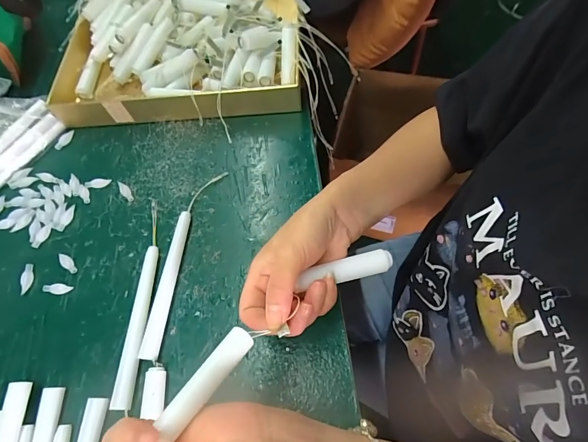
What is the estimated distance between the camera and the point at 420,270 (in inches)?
16.18

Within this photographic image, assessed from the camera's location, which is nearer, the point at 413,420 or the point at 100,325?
the point at 100,325

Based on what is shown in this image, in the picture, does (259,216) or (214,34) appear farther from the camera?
(214,34)

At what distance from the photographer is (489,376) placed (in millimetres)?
277

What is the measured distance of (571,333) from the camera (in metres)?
0.205

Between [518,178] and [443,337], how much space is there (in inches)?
7.70

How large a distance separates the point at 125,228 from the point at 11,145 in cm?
18.3

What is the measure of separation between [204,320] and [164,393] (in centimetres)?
7.0

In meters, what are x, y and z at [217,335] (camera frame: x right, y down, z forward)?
(-0.072, 0.107, 0.340)

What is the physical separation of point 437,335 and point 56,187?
468mm

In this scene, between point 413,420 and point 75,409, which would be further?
point 413,420

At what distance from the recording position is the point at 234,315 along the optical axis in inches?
13.70

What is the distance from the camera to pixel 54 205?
16.47 inches

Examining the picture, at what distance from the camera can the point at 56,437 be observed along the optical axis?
309 millimetres

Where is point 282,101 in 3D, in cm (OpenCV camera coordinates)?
(-1.5, -14.6, 44.2)

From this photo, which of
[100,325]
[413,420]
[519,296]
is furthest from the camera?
[413,420]

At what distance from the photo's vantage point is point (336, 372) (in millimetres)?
317

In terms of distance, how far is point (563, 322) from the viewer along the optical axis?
0.691 feet

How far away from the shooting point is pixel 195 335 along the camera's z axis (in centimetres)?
34.2

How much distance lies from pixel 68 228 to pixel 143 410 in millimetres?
227

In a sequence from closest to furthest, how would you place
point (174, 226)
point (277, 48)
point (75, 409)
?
1. point (75, 409)
2. point (174, 226)
3. point (277, 48)

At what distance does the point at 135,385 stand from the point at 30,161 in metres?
0.317

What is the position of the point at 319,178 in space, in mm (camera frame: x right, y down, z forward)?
(29, -48, 412)
